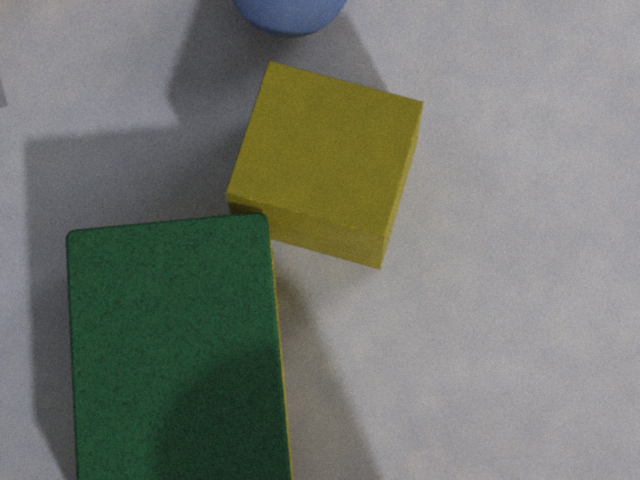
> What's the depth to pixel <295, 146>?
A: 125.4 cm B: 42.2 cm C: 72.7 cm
B
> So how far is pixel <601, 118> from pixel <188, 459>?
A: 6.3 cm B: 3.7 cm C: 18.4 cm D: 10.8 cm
C
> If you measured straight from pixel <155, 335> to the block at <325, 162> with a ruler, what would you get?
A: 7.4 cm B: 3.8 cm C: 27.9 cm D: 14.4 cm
A
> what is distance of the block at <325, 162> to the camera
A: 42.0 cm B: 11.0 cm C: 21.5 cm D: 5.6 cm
A
